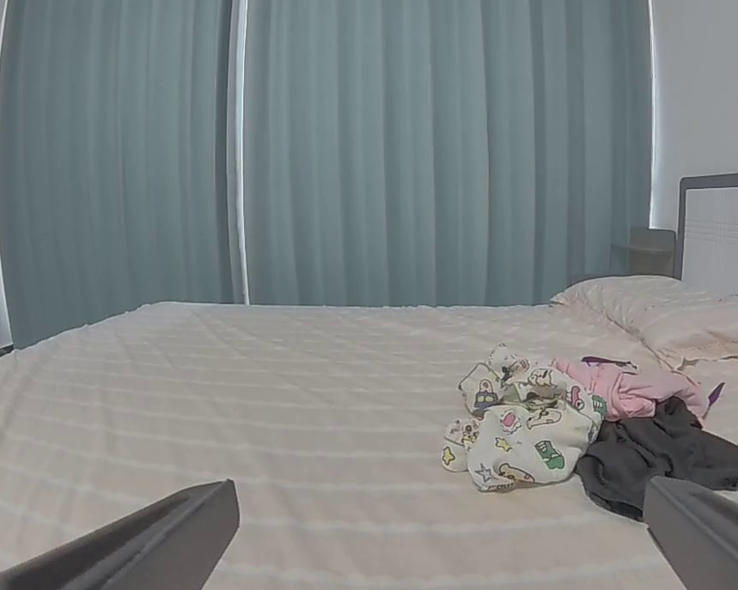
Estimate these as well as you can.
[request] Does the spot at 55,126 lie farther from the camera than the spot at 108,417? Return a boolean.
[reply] True
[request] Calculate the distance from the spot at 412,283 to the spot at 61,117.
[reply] 2.00m.
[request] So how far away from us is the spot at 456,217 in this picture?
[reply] 1.80m.
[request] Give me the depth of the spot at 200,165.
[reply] 1.92m.
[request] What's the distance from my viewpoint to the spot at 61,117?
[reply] 2.01m.
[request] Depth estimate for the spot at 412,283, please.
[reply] 1.88m.
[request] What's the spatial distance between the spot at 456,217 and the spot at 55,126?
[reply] 2.10m.
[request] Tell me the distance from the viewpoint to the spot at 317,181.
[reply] 1.86m.
